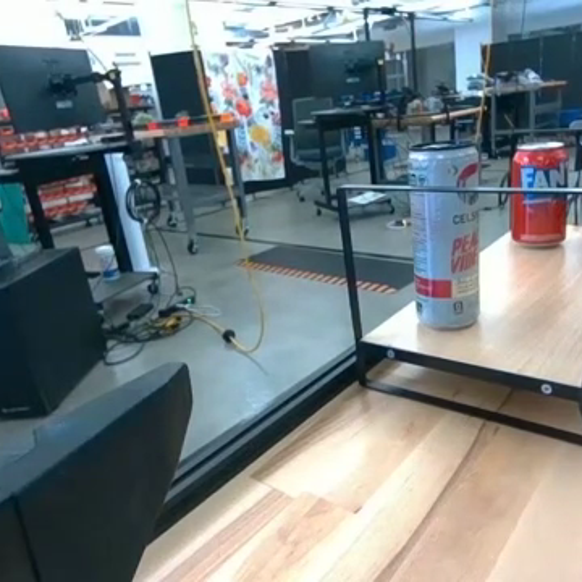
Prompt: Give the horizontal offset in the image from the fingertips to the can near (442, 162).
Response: Right by 2.7 in

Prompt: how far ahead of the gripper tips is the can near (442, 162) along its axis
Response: Approximately 12.9 in

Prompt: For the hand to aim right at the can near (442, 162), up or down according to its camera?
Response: Up

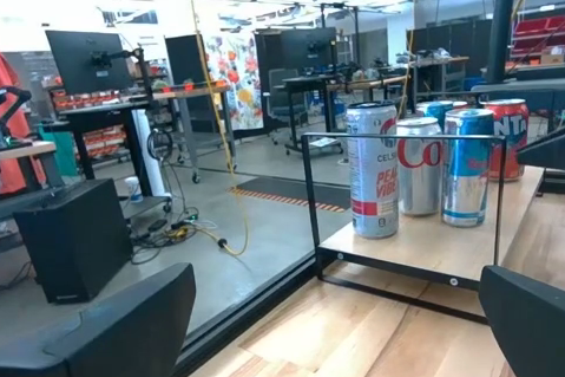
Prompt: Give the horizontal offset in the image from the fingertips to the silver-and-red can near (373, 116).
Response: Right by 2.6 in

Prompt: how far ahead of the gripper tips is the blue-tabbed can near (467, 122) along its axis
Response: Approximately 14.0 in

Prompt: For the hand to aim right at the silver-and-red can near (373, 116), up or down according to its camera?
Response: Up

